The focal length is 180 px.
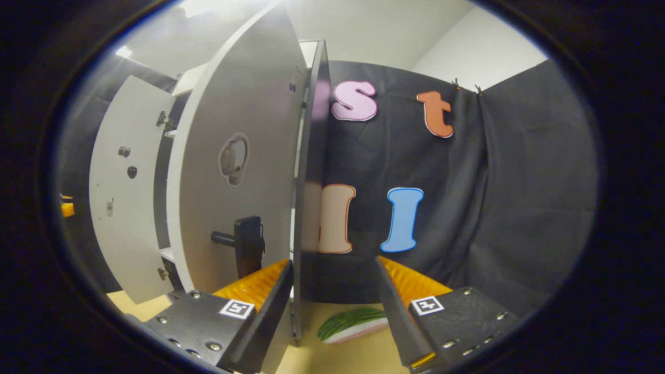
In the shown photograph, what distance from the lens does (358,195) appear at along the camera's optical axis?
2.256ft

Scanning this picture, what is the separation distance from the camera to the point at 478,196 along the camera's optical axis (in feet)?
2.133

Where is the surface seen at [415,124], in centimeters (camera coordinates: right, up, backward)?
(35.5, 30.1, -67.4)

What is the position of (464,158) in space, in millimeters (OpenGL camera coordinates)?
(615, 148, -667)

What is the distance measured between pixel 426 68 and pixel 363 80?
121.6 cm

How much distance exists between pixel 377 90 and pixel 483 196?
752mm

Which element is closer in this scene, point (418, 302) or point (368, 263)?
point (418, 302)

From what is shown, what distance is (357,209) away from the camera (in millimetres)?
691

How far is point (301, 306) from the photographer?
0.333 metres

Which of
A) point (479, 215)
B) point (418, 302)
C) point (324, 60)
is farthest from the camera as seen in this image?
point (479, 215)

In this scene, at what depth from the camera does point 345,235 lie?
0.697 metres

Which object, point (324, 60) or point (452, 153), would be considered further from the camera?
point (452, 153)

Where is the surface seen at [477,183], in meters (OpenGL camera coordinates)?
(0.689, 0.018, -0.654)

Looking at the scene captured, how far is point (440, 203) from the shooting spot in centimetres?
68.3

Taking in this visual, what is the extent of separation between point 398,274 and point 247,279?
107 millimetres

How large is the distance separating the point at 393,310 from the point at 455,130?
896 millimetres

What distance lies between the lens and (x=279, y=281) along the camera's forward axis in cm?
10.5

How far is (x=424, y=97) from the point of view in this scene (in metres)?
0.671

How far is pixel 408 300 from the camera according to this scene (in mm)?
74

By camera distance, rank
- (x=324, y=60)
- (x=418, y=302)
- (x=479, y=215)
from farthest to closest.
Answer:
(x=479, y=215) → (x=324, y=60) → (x=418, y=302)

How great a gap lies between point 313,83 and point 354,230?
59.4 cm

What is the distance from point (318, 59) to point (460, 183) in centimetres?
76.9

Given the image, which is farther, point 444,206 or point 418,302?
point 444,206
